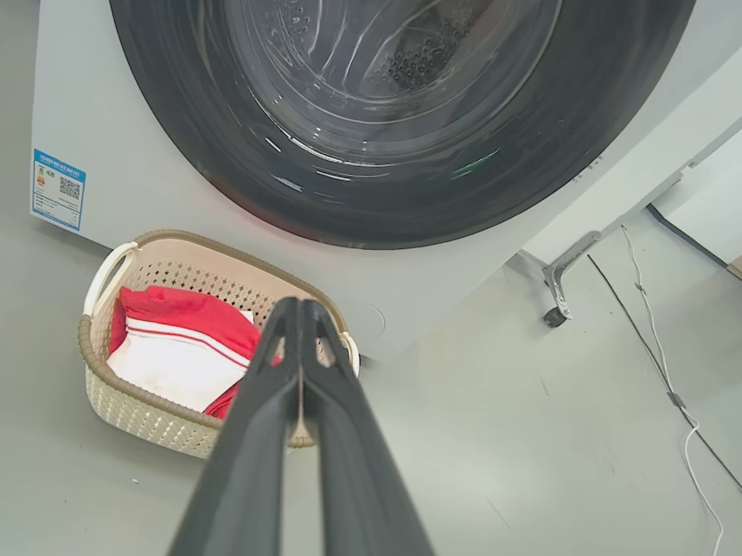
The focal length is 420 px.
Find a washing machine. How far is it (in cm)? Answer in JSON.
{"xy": [329, 100], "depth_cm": 45.6}
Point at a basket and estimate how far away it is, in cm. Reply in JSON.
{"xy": [179, 260], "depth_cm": 52.7}
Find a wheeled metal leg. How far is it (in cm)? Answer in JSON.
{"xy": [559, 315], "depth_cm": 113.2}
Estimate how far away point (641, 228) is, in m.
2.609
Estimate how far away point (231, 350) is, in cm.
49.4
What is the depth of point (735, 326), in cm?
221.0
